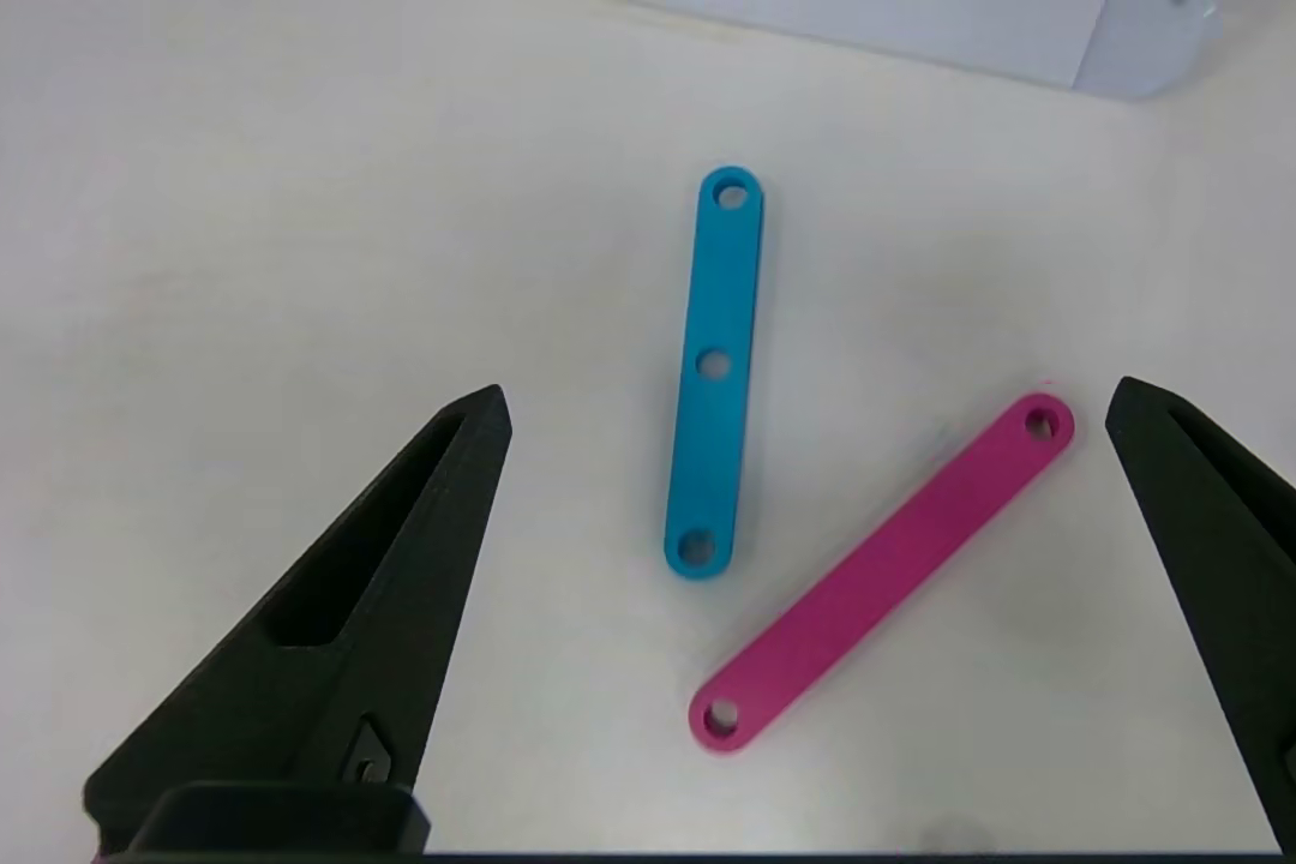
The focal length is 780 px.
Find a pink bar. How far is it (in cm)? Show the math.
Position in the image: (777, 667)
Opposite edges: (697, 740), (1065, 405)
Span in pixels = √((1065 - 697)² + (740 - 405)²) = 498 px
Real span ≈ 12.7 cm
Depth = focal length × real span / span in pixels = 780 × 12.7 / 498 = 19.9 cm
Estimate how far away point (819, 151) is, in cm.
23.2
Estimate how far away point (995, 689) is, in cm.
19.9
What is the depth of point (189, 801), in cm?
6.1
